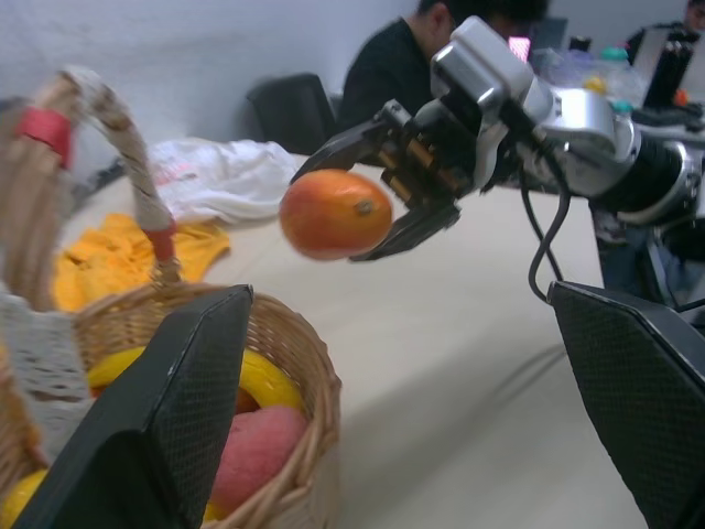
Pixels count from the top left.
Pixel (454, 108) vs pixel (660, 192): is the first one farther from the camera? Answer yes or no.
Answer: no
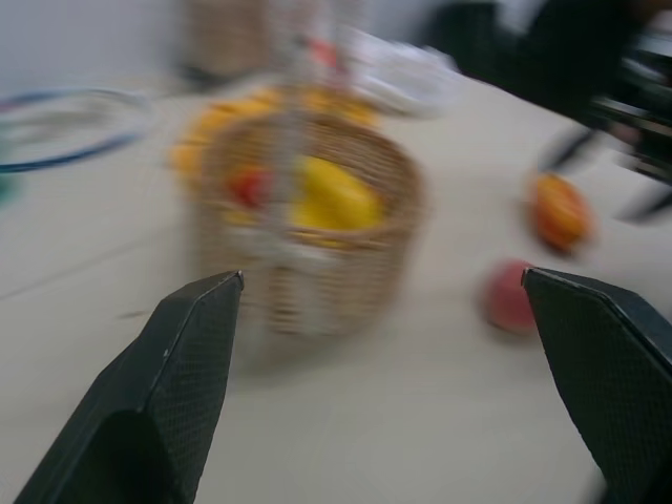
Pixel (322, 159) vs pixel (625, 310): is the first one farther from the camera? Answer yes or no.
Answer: yes
